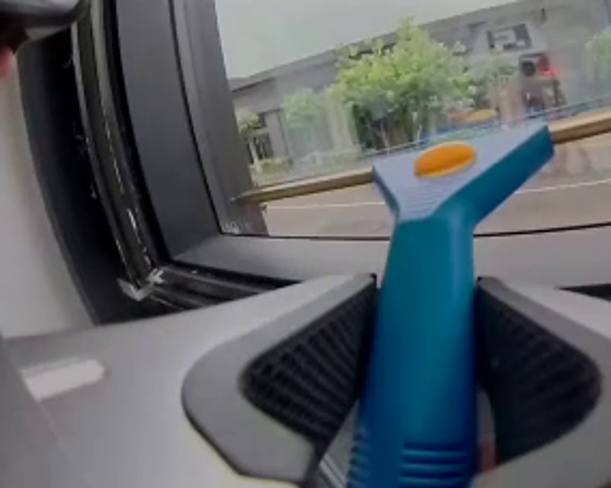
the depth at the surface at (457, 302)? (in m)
0.096 m
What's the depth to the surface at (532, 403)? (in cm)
7.1 cm
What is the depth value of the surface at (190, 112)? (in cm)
28.0 cm
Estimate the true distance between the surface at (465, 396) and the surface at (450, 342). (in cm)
1.6 cm
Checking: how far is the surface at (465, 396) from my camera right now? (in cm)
8.5 cm
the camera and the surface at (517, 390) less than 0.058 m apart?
no
